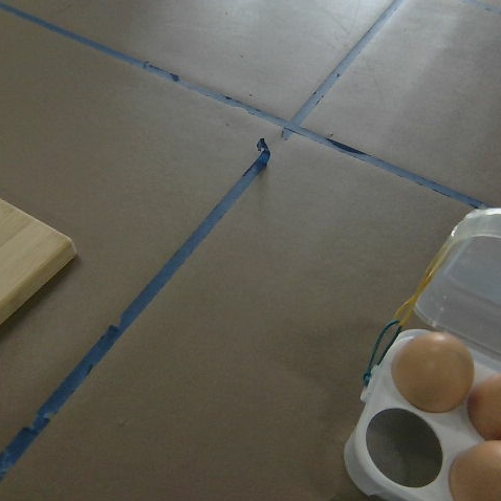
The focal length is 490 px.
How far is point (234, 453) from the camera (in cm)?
29.0
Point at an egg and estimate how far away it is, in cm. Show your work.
Pixel: (433, 366)
Edges: (391, 372), (473, 372)
Span in the image = 473 - 391 = 82 px
Real span ≈ 4.5 cm
Depth = focal length · real span / span in the image = 490 · 4.5 / 82 = 26.9 cm
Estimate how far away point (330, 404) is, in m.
0.311
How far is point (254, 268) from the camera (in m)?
0.364
